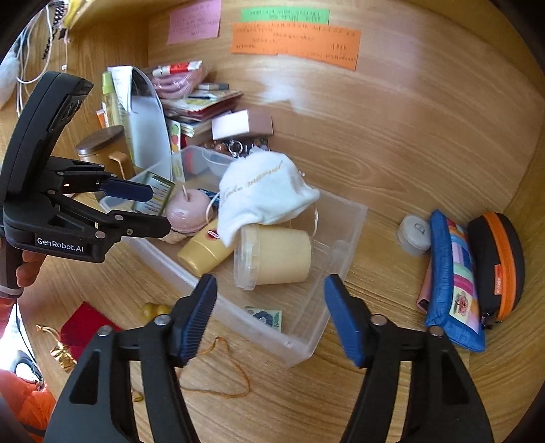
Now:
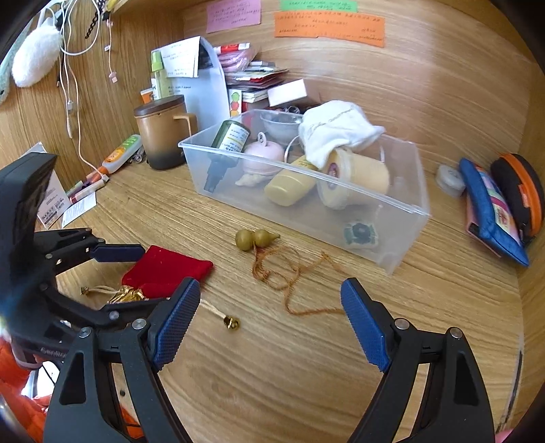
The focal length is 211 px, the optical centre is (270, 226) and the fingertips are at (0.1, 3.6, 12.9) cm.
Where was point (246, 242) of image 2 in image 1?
[149, 317]
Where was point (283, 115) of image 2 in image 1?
[218, 156]
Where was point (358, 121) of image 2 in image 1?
[281, 188]
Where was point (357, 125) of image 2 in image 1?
[278, 195]
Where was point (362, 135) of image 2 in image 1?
[282, 210]
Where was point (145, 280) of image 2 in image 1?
[74, 341]
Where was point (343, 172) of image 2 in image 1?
[247, 257]
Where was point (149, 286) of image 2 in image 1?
[76, 348]
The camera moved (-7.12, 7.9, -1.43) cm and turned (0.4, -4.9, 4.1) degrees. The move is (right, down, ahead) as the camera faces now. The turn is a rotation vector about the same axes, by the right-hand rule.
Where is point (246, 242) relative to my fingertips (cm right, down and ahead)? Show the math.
Same point in image 1: (149, 317)
Lens distortion: too large to triangulate
Depth by eye ≈ 18.3 cm
Right of the camera = (x - centre x) * depth / focal length = (246 - 270) * 18.3 / 211 = -2.1 cm
Down from the camera = (y - centre y) * depth / focal length = (242 - 226) * 18.3 / 211 = 1.4 cm
Offset = (right, down, depth) - fingertips = (-2.1, 1.4, 18.3) - (0.1, 3.6, 12.9) = (-2.2, -2.2, 5.4) cm
Between the fingers? no
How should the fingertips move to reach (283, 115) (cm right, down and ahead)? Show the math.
Same point in image 1: (218, 156)
Lens distortion: too large to triangulate
Depth by eye ≈ 28.6 cm
Right of the camera ≈ 2.0 cm
Down from the camera ≈ -16.7 cm
Offset = (right, down, depth) - fingertips = (2.0, -16.7, 28.6) - (0.1, 3.6, 12.9) = (1.9, -20.3, 15.7) cm
Between the fingers? no
